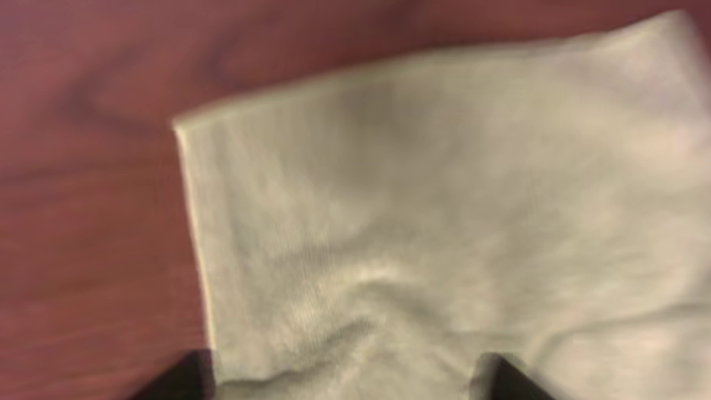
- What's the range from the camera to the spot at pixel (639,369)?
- Somewhere near 9.4 inches.
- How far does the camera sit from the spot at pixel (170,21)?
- Roughly 11.3 inches.
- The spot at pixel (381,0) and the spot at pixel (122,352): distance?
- Around 9.8 inches.
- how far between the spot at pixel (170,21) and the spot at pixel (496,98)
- My estimate is 7.8 inches.
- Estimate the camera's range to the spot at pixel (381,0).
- It's 11.1 inches away.
